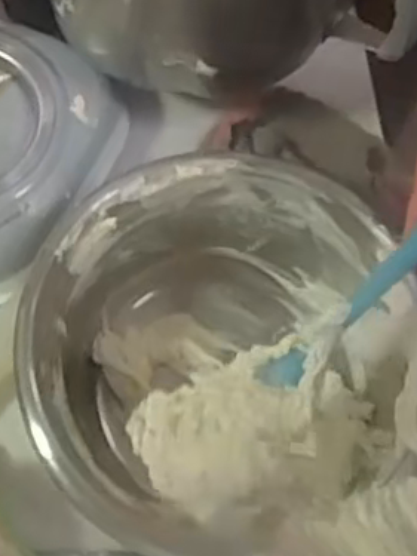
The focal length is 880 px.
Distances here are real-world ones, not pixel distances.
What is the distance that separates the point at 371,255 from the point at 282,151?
138mm

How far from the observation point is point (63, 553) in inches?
21.10

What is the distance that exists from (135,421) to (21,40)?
0.322 meters

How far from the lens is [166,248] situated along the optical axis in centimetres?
59.1

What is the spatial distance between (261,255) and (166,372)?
101 millimetres

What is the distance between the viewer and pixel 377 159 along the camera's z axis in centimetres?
64.8

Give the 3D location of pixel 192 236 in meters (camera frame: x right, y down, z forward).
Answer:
(-0.011, -0.028, 0.581)

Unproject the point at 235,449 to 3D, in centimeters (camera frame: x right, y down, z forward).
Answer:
(1.1, 7.7, 40.8)

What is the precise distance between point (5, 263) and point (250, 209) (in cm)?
16.2

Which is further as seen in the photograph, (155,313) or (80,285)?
(155,313)

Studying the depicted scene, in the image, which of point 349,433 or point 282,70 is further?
point 282,70

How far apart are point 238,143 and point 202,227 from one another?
0.308 ft

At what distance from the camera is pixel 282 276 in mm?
604

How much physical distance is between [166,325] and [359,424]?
13.7cm

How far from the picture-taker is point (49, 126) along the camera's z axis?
601 mm

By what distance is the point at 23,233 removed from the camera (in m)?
0.571

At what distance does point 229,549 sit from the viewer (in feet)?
1.546

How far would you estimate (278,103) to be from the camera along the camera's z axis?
65.4 cm

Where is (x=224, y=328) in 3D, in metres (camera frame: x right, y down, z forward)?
(0.010, 0.033, 0.598)

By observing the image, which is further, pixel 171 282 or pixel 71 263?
pixel 171 282

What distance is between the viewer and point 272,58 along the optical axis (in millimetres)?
574
